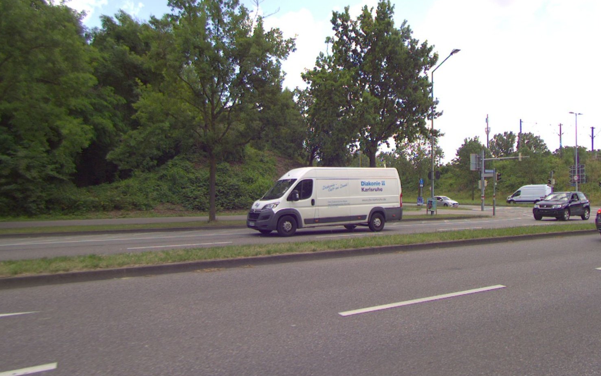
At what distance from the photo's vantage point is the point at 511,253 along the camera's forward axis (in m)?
8.63

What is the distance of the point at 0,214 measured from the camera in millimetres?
19734

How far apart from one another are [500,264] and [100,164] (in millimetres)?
37945

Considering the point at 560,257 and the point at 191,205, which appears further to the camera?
the point at 191,205

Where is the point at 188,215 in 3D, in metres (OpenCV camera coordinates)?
(-5.82, 1.38, 21.21)

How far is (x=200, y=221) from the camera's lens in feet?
59.5

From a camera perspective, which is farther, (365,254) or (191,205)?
(191,205)

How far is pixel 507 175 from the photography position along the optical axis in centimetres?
7305

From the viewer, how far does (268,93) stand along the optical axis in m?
20.6

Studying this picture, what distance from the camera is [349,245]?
859cm

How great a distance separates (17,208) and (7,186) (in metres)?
1.23

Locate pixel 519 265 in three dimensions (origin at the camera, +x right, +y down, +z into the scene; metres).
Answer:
(4.06, 1.38, 7.28)

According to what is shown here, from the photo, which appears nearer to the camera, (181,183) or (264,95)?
(264,95)

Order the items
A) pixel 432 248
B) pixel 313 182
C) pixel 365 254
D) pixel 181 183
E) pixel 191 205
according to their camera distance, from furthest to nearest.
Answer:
pixel 181 183 → pixel 191 205 → pixel 313 182 → pixel 432 248 → pixel 365 254

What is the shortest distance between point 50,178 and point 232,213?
11126mm

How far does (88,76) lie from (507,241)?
50.9 feet

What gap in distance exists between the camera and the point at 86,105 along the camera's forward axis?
78.3 feet

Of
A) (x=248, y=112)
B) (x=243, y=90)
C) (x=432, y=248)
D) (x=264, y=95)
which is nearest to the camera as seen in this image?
(x=432, y=248)

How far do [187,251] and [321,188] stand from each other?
8.29 m

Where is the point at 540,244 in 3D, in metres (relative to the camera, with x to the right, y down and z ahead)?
(6.14, 1.38, 10.05)

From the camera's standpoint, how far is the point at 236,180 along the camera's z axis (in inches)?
1101

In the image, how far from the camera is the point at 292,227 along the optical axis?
16353mm

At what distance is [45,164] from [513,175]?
236 feet
